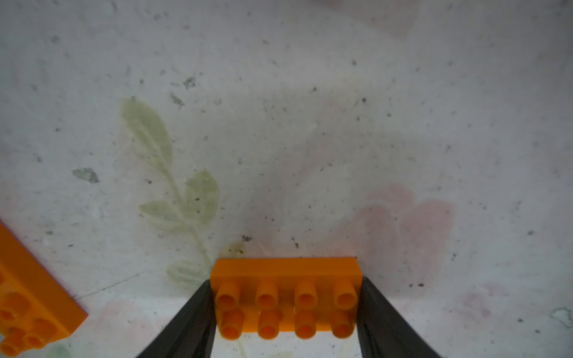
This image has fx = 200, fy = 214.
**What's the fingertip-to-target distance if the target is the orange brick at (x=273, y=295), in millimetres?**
16

